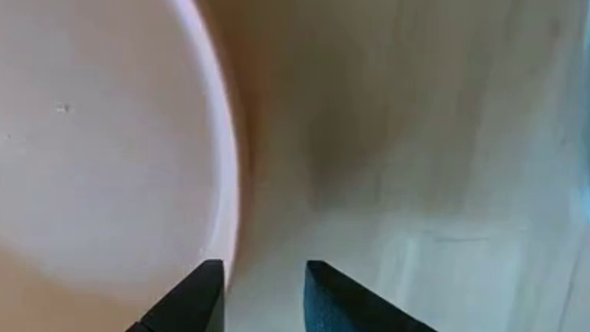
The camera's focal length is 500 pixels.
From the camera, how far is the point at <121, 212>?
14.2 centimeters.
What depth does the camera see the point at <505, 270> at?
12.4 centimeters.
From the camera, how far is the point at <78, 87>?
13.2 centimeters.
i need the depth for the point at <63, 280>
15.5 centimeters.
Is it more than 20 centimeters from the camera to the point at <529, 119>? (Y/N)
N.
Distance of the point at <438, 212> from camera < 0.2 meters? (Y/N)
Y.
